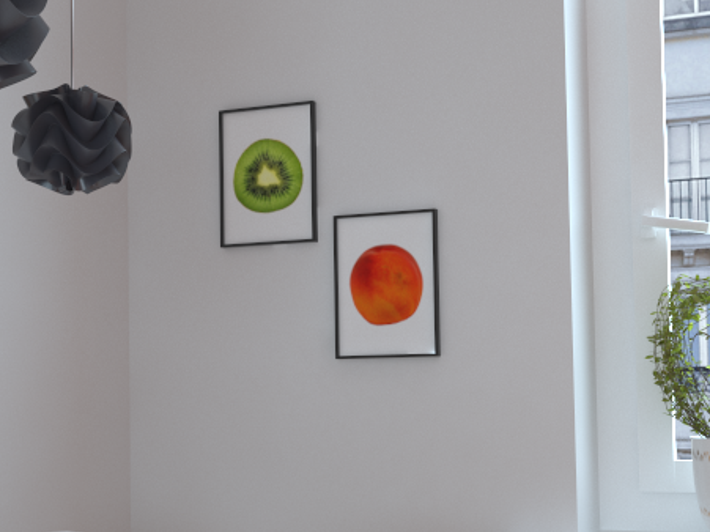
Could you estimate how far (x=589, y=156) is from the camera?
3.11 m

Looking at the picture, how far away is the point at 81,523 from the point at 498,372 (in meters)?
1.01

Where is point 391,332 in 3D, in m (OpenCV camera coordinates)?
(0.08, 0.15, 3.07)

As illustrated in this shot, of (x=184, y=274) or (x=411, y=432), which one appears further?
(x=184, y=274)

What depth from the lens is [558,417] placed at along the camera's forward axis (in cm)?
291

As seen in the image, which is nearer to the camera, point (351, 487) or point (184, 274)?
point (351, 487)

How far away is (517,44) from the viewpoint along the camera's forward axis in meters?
3.01

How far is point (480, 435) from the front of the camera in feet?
9.78

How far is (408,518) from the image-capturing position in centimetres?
304

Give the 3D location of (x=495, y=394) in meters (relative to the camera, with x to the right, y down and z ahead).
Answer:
(0.30, 0.27, 2.97)

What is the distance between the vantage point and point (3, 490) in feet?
9.54

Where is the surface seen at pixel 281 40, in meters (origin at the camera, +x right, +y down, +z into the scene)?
(-0.17, -0.52, 3.25)

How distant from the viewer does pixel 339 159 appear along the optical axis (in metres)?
3.17

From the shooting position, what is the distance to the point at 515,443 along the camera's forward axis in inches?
116

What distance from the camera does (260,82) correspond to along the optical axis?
3266 millimetres

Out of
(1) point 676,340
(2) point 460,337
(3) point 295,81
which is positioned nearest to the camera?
(1) point 676,340

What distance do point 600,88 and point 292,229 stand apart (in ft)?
2.50

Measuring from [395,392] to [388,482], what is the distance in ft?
0.65

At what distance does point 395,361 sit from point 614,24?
892mm

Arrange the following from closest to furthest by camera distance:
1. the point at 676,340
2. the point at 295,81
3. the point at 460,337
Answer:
the point at 676,340
the point at 460,337
the point at 295,81

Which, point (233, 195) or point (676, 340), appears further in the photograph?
point (233, 195)

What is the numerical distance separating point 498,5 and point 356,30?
1.10ft

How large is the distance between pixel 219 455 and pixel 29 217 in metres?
0.70
